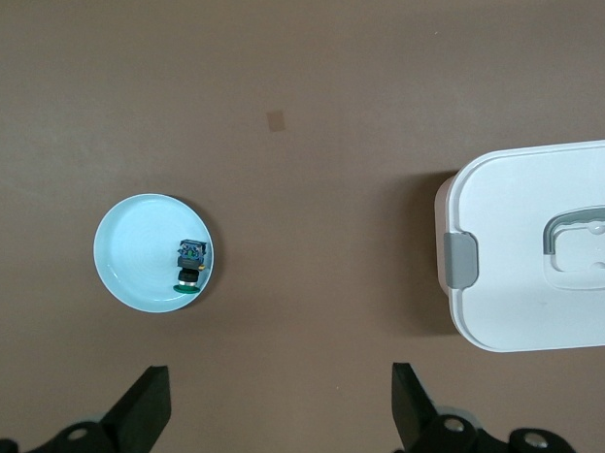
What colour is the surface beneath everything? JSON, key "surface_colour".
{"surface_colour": "brown"}

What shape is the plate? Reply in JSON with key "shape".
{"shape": "round"}

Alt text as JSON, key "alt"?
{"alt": "Top-down view of a small toy figure on a light blue plate, with a white lidded container to the right and dark gripper parts along the bottom edge"}

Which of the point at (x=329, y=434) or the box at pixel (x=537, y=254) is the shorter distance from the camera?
The box at pixel (x=537, y=254)

